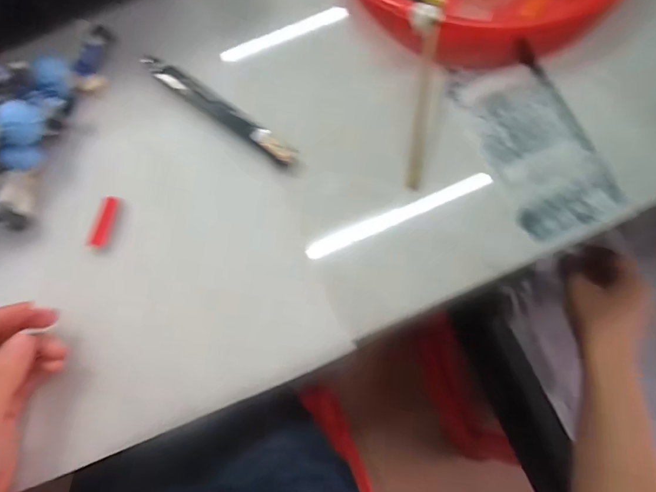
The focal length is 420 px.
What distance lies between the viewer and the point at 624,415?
360 mm

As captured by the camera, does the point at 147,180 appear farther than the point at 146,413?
Yes

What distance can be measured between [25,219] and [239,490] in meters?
0.319

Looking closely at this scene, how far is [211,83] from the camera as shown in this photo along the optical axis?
0.322m

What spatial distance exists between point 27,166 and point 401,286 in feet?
0.910

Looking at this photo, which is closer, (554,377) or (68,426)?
(68,426)

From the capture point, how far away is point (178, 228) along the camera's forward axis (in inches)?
11.88

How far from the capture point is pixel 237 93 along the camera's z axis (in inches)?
12.94

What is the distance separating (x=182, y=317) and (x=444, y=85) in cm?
26.0

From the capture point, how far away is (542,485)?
1.577ft

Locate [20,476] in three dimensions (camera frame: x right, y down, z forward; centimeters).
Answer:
(-19.1, 14.3, 24.1)

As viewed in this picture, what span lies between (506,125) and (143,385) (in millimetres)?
319

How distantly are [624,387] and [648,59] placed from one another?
10.28 inches

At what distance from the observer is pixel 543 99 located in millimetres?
342

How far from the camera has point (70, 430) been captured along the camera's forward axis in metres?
0.254

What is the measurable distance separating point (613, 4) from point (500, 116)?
11.8 cm

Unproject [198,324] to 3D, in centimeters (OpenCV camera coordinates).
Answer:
(-9.0, 5.5, 28.3)

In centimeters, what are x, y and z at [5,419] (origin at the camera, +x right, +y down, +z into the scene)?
(-18.2, 9.8, 21.9)

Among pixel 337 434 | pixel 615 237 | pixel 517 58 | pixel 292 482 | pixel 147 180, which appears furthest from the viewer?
pixel 337 434

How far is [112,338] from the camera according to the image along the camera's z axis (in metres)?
0.276

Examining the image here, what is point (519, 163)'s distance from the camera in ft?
1.077

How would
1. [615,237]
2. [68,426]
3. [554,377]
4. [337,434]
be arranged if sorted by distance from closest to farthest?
[68,426]
[554,377]
[615,237]
[337,434]

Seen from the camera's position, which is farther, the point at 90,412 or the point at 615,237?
the point at 615,237
